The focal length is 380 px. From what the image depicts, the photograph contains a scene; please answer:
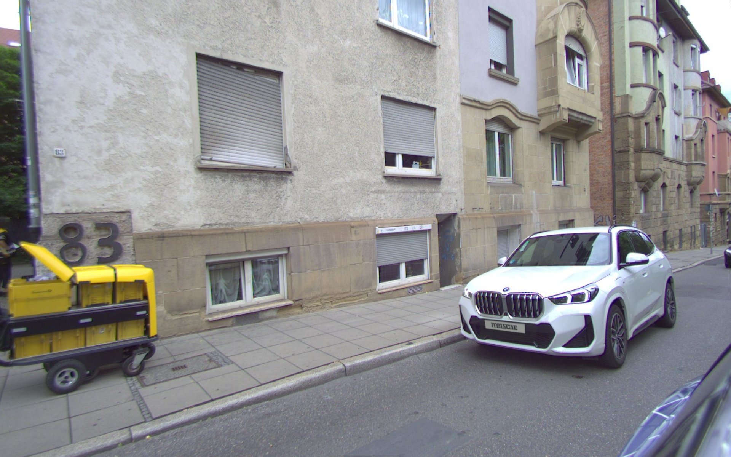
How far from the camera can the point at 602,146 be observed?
1969 cm

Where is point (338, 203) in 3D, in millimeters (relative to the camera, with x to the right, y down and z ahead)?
(-432, -389, 7453)

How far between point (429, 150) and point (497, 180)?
342 cm

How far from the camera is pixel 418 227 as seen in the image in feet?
28.6

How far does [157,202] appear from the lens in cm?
541

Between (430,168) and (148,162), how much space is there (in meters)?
6.25

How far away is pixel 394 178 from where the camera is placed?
27.5 ft

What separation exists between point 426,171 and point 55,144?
710 cm

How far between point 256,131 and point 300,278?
102 inches

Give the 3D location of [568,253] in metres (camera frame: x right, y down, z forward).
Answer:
(3.53, 0.48, 6.42)

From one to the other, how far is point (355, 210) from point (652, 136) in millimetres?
19291

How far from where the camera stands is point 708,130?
3309 cm

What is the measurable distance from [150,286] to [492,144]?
10.6 metres

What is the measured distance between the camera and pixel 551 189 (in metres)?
13.3

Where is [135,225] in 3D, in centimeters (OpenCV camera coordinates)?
(-312, 2, 525)

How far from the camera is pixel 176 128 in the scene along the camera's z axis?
555 cm

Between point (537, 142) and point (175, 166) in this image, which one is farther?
point (537, 142)

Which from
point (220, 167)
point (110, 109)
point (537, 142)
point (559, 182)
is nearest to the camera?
point (110, 109)

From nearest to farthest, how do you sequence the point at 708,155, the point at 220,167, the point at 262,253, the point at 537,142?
the point at 220,167 → the point at 262,253 → the point at 537,142 → the point at 708,155

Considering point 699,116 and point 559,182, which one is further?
point 699,116

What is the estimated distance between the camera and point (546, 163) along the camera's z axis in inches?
515

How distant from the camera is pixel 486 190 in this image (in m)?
10.7
